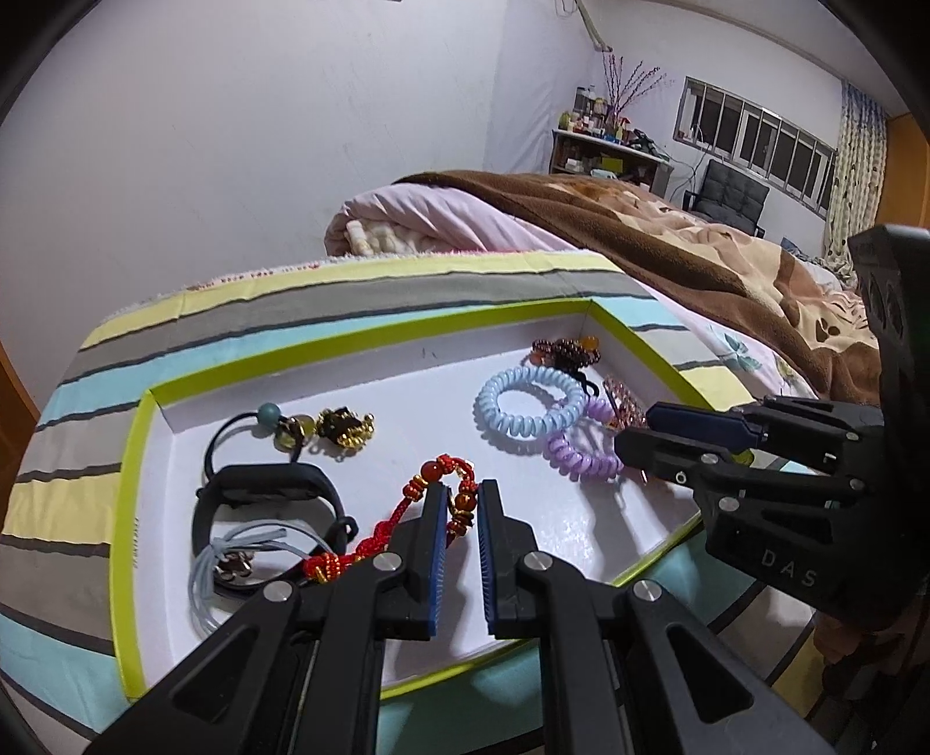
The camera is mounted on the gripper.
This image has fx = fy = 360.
Input: What is the depth value of the brown blanket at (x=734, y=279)?
Output: 507 mm
Input: Can I get the width of the jewelry at (x=560, y=417)?
Output: 56 mm
Input: How much distance separates the camera from the jewelry at (x=560, y=417)?
Output: 170 mm
